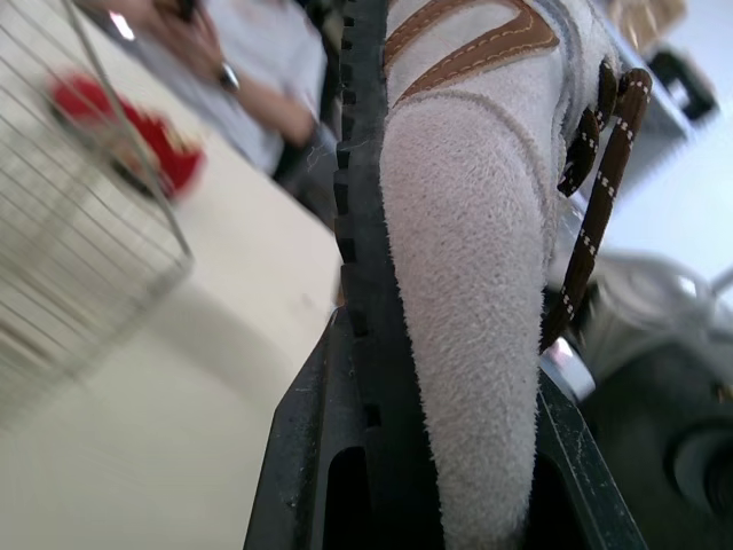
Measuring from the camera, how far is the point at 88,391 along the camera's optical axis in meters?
0.26

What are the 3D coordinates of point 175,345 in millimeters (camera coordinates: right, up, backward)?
(-146, -53, -335)

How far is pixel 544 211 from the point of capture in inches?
2.42

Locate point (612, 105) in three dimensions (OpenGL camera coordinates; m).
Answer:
(0.055, 0.038, -0.102)

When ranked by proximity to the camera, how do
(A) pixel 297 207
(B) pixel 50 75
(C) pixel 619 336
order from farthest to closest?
(A) pixel 297 207 → (B) pixel 50 75 → (C) pixel 619 336

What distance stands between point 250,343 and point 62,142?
0.802ft

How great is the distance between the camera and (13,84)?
0.40 meters

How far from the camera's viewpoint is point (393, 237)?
62mm

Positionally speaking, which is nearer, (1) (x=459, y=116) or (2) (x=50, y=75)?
(1) (x=459, y=116)

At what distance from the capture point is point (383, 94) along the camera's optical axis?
88 millimetres

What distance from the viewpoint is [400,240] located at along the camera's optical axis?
0.06 metres

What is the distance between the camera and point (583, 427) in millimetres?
67

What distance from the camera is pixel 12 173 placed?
0.33 m

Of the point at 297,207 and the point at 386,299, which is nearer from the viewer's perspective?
the point at 386,299

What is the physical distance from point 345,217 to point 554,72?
0.05 metres

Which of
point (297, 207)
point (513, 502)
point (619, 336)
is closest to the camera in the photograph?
point (513, 502)

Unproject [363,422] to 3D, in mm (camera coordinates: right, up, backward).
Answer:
(-1, -21, -63)

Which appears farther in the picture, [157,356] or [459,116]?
[157,356]

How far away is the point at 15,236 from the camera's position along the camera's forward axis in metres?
0.29

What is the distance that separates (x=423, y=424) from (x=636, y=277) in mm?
266

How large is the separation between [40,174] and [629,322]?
43.0 centimetres

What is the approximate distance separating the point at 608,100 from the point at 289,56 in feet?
3.36

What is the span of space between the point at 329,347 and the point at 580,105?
0.237 ft
